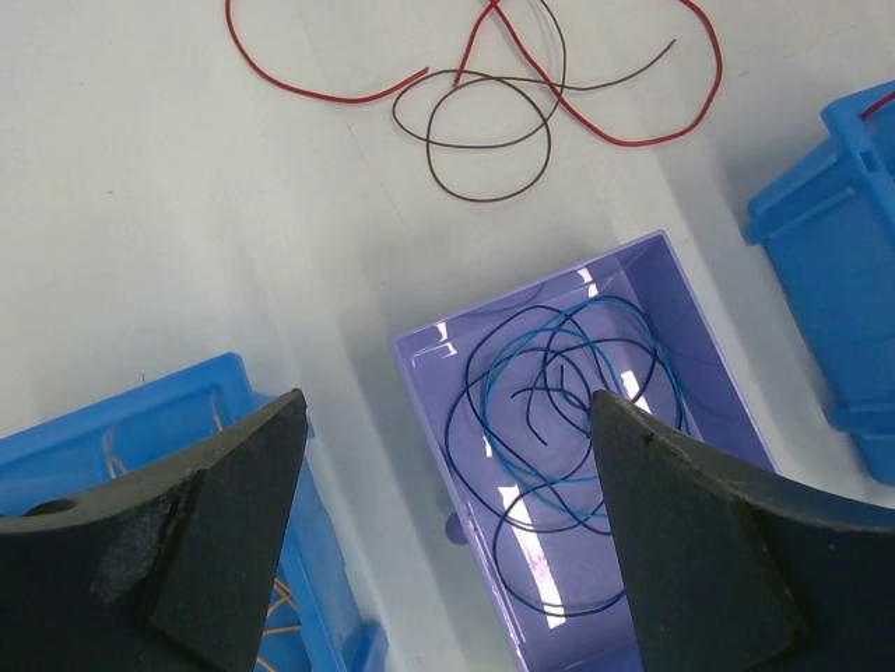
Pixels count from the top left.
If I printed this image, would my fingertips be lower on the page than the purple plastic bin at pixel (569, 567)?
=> No.
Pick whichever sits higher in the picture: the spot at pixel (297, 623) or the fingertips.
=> The fingertips.
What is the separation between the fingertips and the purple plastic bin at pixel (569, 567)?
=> About 24.1 cm.
